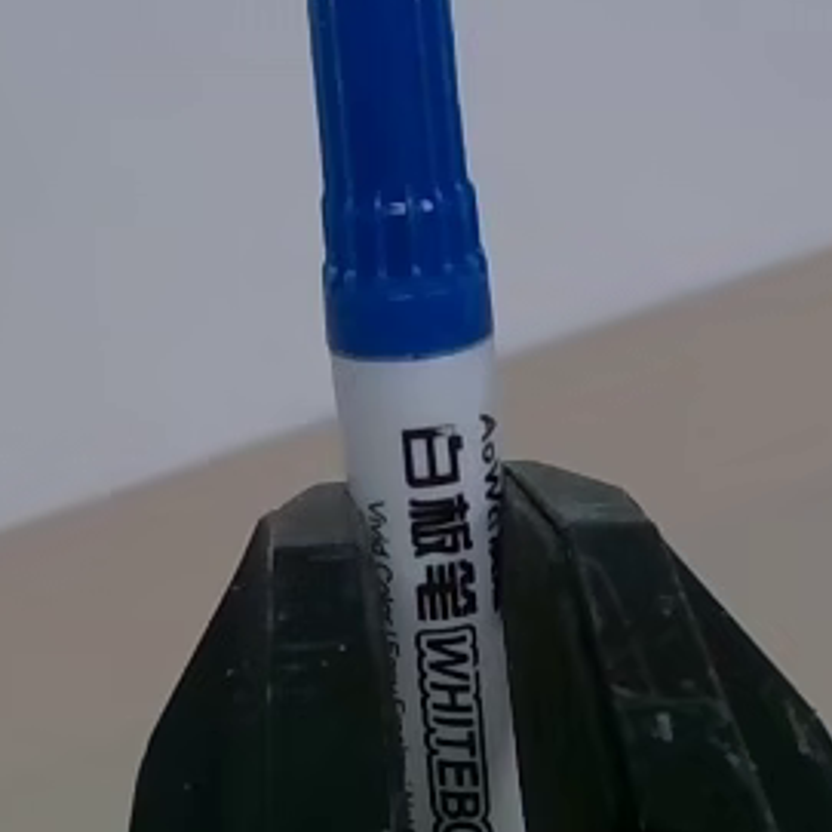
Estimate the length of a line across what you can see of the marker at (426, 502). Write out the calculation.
True size: about 1.1 cm
Edge pixels: (357, 508), (501, 496)
Size in pixels = sqrt((501 - 357)^2 + (508 - 496)^2) = 144 px
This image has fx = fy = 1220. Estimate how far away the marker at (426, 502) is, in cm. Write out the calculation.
Depth = focal length * true size / size in pixels = 1220 * 1.1 / 144 = 9.3 cm
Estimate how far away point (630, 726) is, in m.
0.066
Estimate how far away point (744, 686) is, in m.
0.069
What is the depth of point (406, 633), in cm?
9.5
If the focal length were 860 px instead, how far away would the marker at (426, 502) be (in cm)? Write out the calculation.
Depth = focal length * true size / size in pixels = 860 * 1.1 / 144 = 6.6 cm
